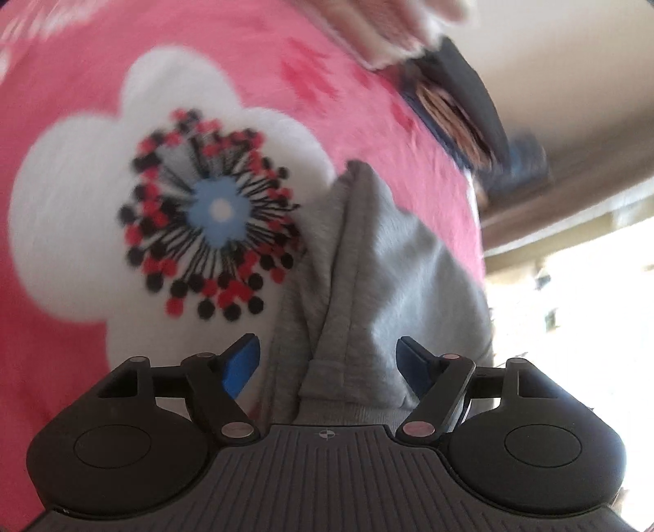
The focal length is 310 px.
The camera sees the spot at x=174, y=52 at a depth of 6.5 inches.
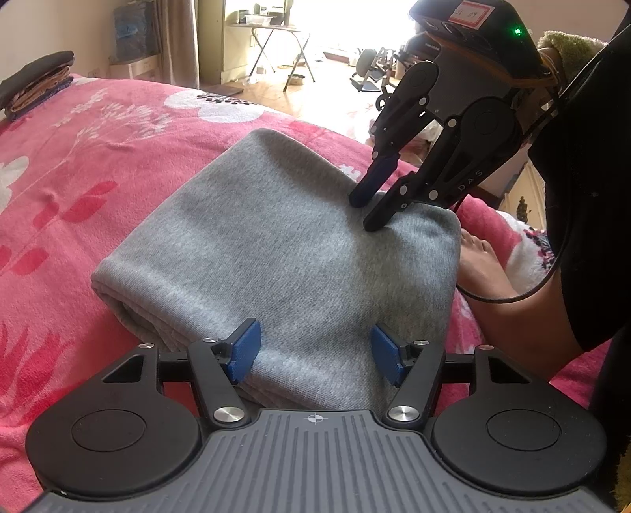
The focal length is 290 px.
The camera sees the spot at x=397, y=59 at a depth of 55.0 inches.
